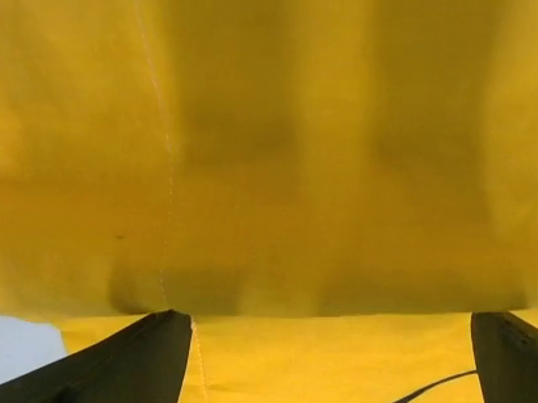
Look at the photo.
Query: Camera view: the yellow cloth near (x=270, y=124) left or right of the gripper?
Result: left
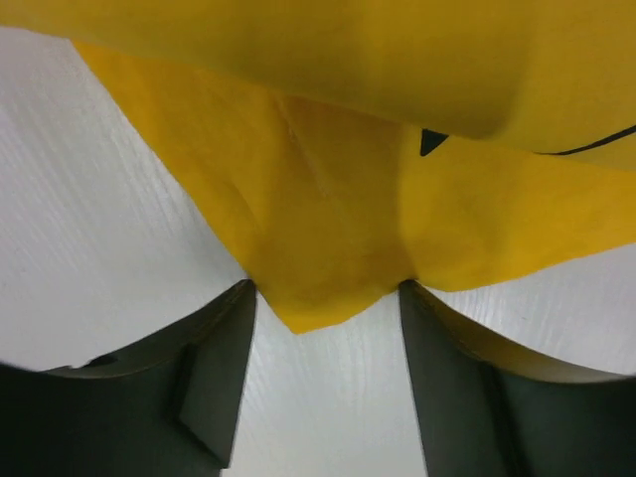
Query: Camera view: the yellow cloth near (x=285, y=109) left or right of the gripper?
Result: left
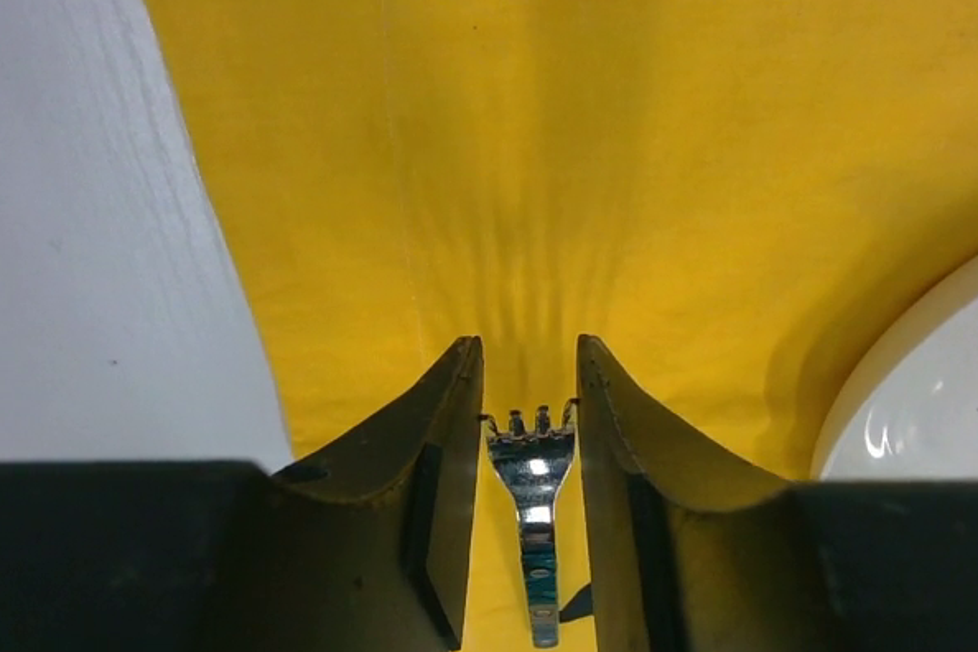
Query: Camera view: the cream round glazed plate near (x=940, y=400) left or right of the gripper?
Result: right
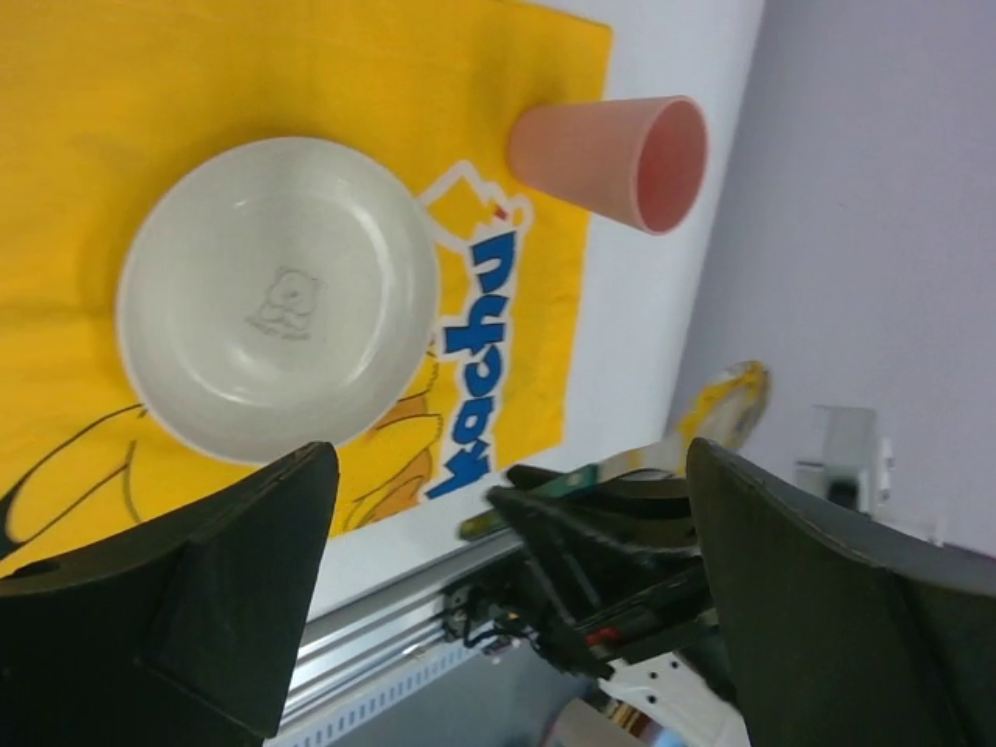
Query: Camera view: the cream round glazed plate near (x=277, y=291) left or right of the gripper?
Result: left
